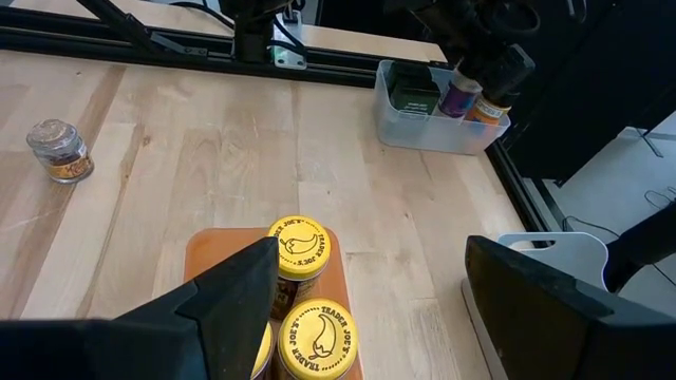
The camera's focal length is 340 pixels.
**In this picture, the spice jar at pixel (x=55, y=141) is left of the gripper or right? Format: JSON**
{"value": "left"}

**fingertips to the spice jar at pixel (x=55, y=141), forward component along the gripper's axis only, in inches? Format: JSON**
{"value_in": 8.7}

